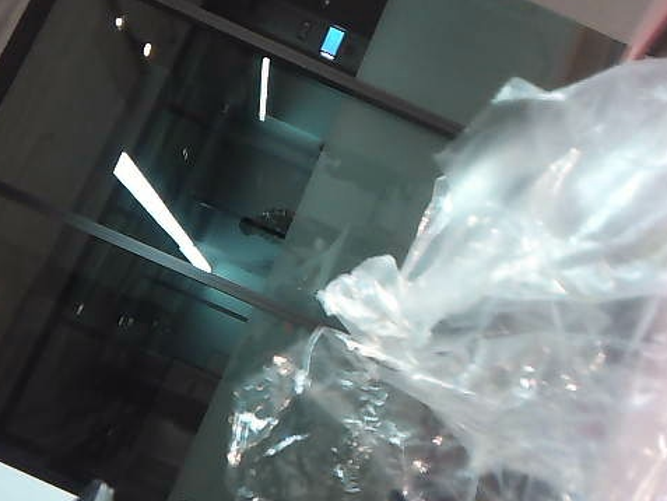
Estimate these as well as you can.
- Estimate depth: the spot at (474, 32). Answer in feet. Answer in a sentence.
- The distance from the camera to the spot at (474, 32) comes out to 10.3 ft.
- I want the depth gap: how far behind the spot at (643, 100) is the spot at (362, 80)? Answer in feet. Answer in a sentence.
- With the spot at (643, 100) set to zero depth, the spot at (362, 80) sits at 9.7 ft.
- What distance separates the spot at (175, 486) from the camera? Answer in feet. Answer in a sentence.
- The estimated depth of the spot at (175, 486) from the camera is 9.2 ft.
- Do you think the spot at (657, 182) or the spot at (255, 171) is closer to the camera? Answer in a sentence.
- Of the spot at (657, 182) and the spot at (255, 171), the one in front from the camera's view is the spot at (657, 182).
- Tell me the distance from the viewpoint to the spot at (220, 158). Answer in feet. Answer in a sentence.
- The depth of the spot at (220, 158) is 10.7 ft.
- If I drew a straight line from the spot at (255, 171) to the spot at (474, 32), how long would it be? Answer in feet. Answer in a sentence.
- The straight-line distance between the spot at (255, 171) and the spot at (474, 32) is 4.2 ft.
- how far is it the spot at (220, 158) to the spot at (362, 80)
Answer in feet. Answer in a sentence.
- The direct distance between the spot at (220, 158) and the spot at (362, 80) works out to 2.7 ft.
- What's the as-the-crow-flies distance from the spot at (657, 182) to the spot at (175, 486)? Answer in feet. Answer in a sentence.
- Measured in 3D, the distance from the spot at (657, 182) to the spot at (175, 486) is 9.7 ft.
